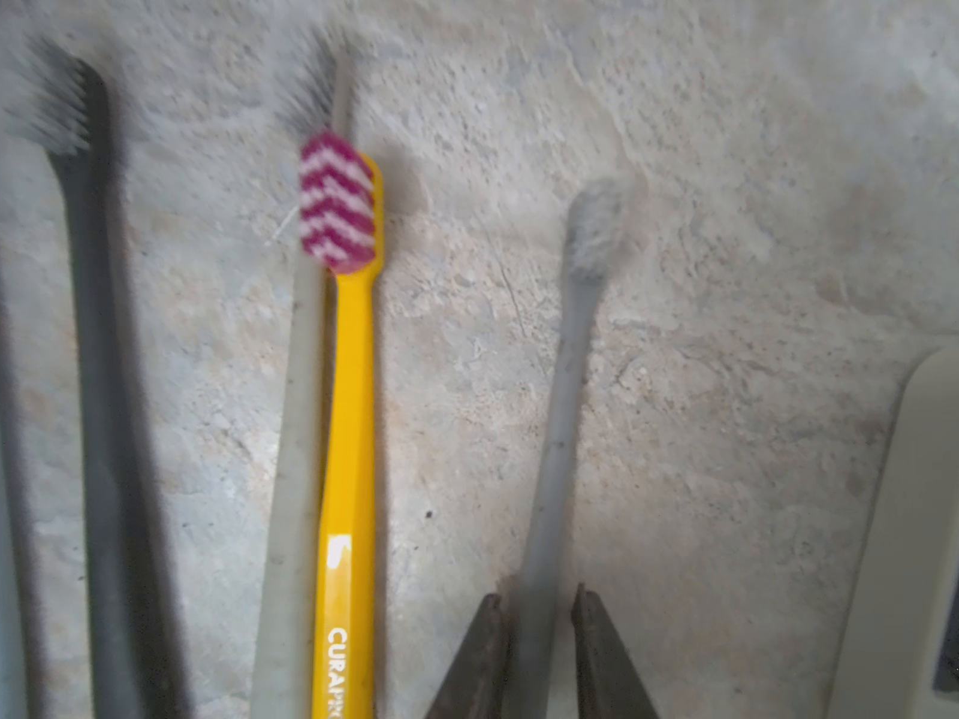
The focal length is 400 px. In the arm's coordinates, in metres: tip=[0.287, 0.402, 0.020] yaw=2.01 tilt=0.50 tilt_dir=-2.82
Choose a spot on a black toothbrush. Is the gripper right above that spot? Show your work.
Black toothbrush: at (68, 113)
Going straight down, the gripper lands at: (541, 601)
Gap right in the image ≈ -0.099 m
Gap up in the image ≈ 0.102 m
Image right, in the arm's axes = (cos(yaw), sin(yaw)) = (cos(2.01), sin(2.01)) = (-0.425, 0.905)
Image up, in the arm's axes = (-sin(yaw), cos(yaw)) = (-0.905, -0.425)
Move = gap right · image right + gap up · image up = -0.099 · (-0.425, 0.905) + 0.102 · (-0.905, -0.425) = (-0.050, -0.133) m
New position = tip + move = (0.287, 0.402) + (-0.050, -0.133) = (0.237, 0.269) m
Length of the move = √((-0.050)² + (-0.133)²) = 0.142 m
Lined up (within 0.02 m)? 0.142 ≥ 0.02, so no
